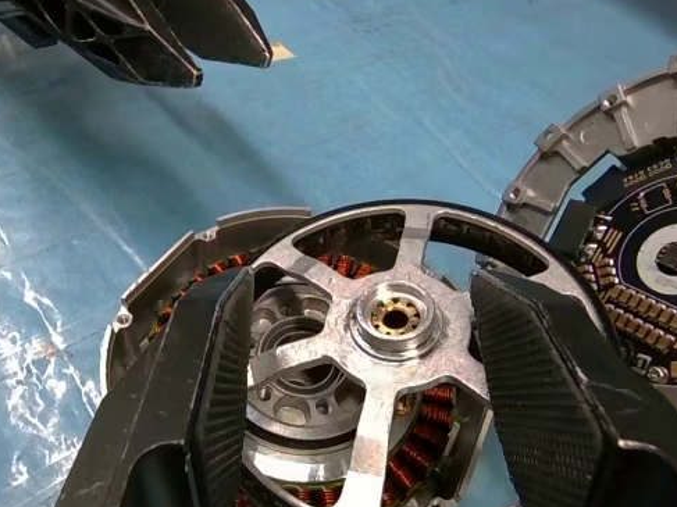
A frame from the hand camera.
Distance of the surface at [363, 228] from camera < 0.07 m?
Nope.

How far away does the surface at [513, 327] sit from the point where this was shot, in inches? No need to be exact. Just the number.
3

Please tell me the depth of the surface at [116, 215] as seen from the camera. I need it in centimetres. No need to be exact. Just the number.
19

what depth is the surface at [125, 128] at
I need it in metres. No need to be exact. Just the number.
0.23

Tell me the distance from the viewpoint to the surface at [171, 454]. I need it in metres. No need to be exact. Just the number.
0.06

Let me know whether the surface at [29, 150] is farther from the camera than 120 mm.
Yep.

